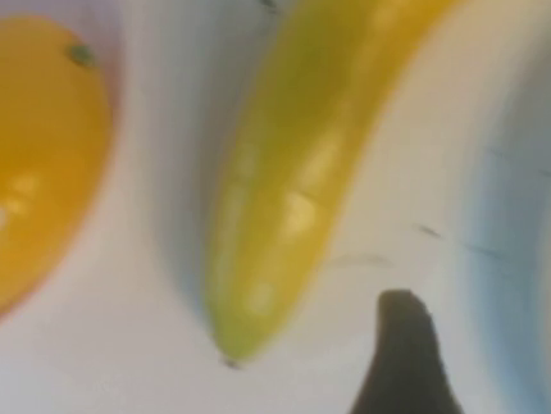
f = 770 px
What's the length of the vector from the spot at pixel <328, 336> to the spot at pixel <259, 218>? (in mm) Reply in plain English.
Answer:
A straight line from the spot at pixel <328, 336> to the spot at pixel <259, 218> would be 53 mm long.
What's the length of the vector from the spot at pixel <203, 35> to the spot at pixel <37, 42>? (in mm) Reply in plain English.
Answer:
A straight line from the spot at pixel <203, 35> to the spot at pixel <37, 42> would be 53 mm long.
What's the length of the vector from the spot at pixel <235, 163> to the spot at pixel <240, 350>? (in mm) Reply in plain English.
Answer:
A straight line from the spot at pixel <235, 163> to the spot at pixel <240, 350> would be 55 mm long.
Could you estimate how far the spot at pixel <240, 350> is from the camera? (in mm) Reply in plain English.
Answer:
The distance between the lens and the spot at pixel <240, 350> is 227 mm.
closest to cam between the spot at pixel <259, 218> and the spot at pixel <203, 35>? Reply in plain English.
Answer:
Of the spot at pixel <259, 218> and the spot at pixel <203, 35>, the one in front from the camera's view is the spot at pixel <259, 218>.
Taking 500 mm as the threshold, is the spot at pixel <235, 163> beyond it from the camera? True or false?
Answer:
False.
